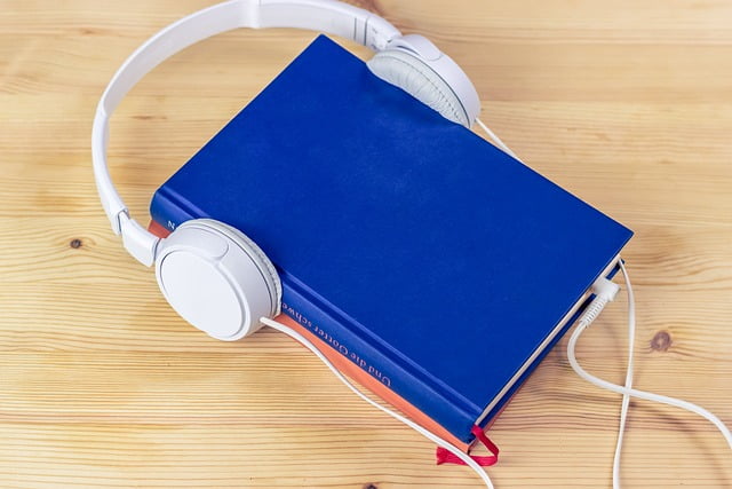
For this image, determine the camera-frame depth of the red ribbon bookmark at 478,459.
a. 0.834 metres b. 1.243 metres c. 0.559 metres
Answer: a.
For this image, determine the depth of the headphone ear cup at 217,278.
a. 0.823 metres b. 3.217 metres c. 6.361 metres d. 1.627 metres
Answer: a.
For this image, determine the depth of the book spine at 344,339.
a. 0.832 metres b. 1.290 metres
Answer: a.
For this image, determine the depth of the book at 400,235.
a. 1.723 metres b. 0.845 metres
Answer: b.
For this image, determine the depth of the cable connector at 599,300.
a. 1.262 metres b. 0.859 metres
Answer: b.
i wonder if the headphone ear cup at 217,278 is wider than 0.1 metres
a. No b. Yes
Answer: a.
